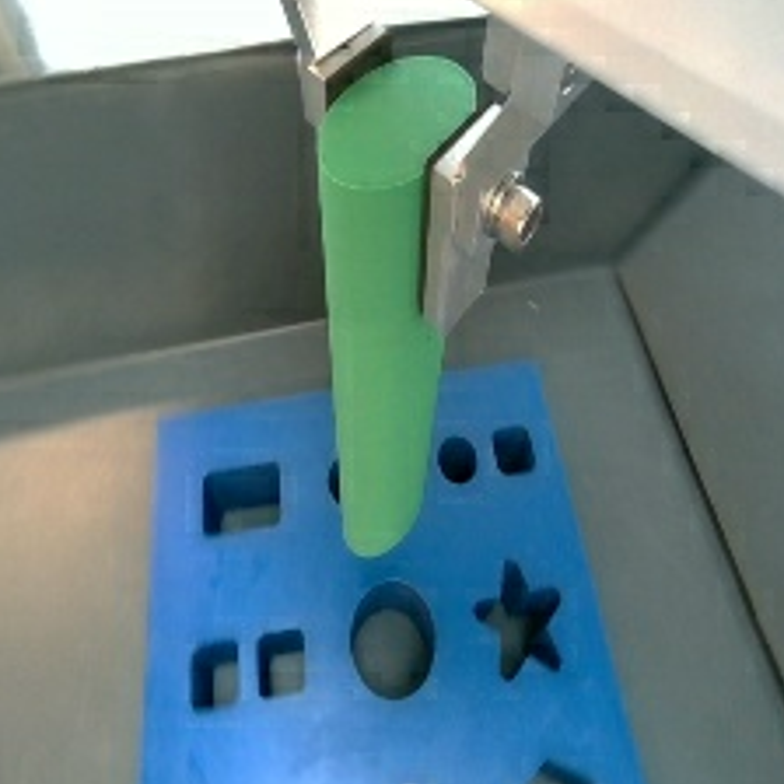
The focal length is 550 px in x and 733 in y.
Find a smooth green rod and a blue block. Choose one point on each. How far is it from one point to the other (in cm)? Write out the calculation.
Smooth green rod: pixel (376, 145), depth ≈ 11.5 cm
Blue block: pixel (498, 533), depth ≈ 29.6 cm
Gap across the image ≈ 12.4 cm
Depth gap = 29.6 - 11.5 = 18.1 cm
Total distance = √(gap across the image² + depth gap²) = √(12.4² + 18.1²) = 21.9 cm
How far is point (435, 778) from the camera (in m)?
0.250
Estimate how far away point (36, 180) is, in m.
0.313
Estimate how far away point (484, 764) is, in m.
0.252
